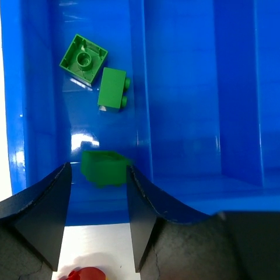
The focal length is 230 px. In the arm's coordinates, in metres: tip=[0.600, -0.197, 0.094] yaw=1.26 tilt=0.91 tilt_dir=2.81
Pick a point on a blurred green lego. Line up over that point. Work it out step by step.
Blurred green lego: at (105, 167)
Where the gripper would land: (98, 165)
Gap right in the picture ≈ 0.004 m
Gap up in the picture ≈ -0.001 m
Picture right, in the arm's axes = (cos(yaw), sin(yaw)) = (cos(1.26), sin(1.26)) = (0.306, 0.952)
Picture up, in the arm's axes = (-sin(yaw), cos(yaw)) = (-0.952, 0.306)
Move = gap right × picture right + gap up × picture up = 0.004 × (0.306, 0.952) + (-0.001) × (-0.952, 0.306) = (0.002, 0.004) m
New position = tip + move = (0.600, -0.197) + (0.002, 0.004) = (0.602, -0.193) m
Distance to move = √(0.002² + 0.004²) = 0.004 m
Lined up already (within 0.02 m)? 0.004 < 0.02, so yes
